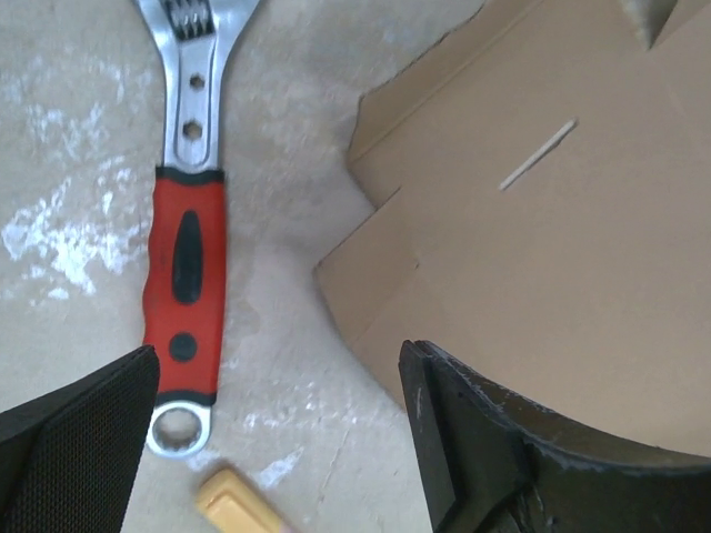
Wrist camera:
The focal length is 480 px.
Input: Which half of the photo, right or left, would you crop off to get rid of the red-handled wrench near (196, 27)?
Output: left
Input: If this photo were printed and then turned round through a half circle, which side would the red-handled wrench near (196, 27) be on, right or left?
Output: right
